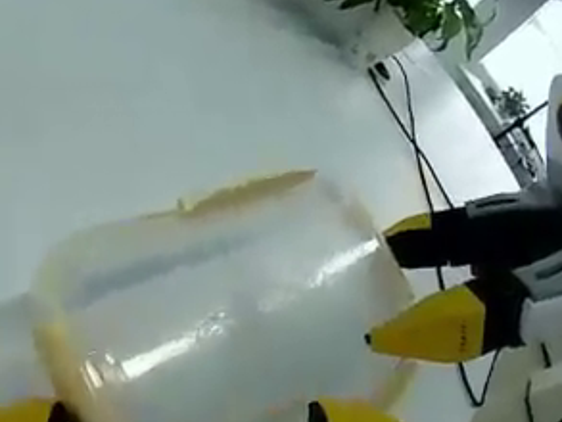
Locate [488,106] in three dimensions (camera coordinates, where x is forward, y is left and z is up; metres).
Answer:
(3.033, -1.791, 0.856)

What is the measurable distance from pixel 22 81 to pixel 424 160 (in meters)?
0.559

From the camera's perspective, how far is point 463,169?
782 mm

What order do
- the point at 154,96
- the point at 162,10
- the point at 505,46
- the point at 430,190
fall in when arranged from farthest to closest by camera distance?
the point at 505,46 → the point at 430,190 → the point at 162,10 → the point at 154,96

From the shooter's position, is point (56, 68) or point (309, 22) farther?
point (309, 22)

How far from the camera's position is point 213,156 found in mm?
276

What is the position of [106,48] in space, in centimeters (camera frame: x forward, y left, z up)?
(26.0, 12.3, 12.1)

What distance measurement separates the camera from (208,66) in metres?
0.336

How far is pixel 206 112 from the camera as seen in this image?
0.297m

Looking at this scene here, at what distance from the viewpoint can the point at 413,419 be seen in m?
0.286

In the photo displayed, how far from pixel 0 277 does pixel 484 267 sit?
246 millimetres

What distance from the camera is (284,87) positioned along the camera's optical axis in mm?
409

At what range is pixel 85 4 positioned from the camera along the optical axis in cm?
27.3

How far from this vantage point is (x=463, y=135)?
0.997 metres

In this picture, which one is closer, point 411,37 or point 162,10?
point 162,10

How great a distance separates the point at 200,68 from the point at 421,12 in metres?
0.405

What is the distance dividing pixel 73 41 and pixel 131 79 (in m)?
0.052

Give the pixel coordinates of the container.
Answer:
(206, 359)
